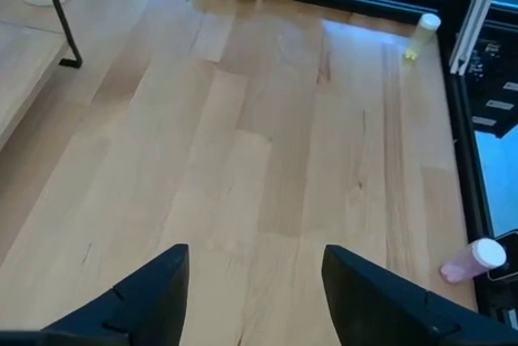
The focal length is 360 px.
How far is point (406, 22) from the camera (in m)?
0.597
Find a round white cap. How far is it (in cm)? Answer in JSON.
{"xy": [488, 250], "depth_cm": 32.5}
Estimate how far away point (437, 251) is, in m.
0.391
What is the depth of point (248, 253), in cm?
37.2
